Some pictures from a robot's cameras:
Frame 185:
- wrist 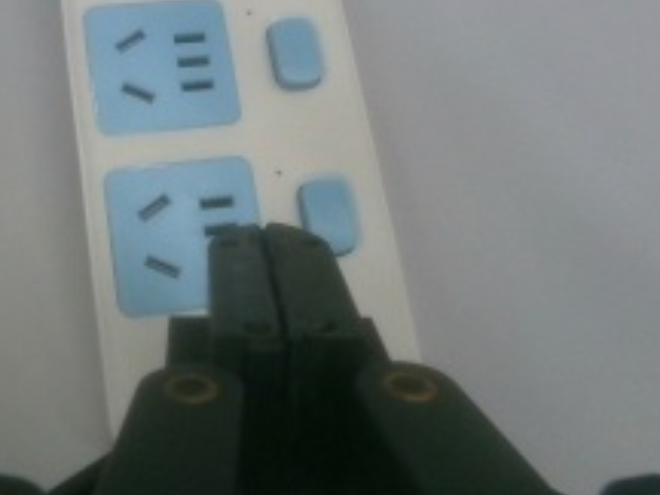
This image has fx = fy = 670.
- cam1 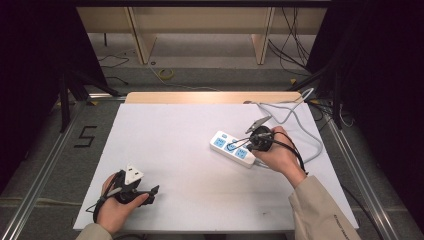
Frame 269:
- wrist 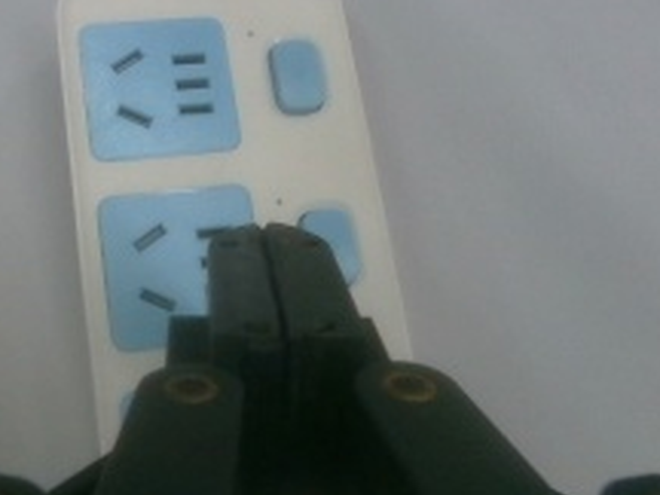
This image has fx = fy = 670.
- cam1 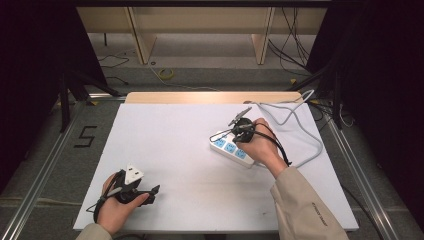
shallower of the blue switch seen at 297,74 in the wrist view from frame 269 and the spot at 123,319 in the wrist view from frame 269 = spot at 123,319 in the wrist view from frame 269
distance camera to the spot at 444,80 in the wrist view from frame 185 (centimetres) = 21
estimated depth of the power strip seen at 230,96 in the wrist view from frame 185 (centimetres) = 16
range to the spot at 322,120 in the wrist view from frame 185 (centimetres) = 16
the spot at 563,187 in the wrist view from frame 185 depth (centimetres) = 22
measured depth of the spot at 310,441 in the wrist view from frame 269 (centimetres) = 8
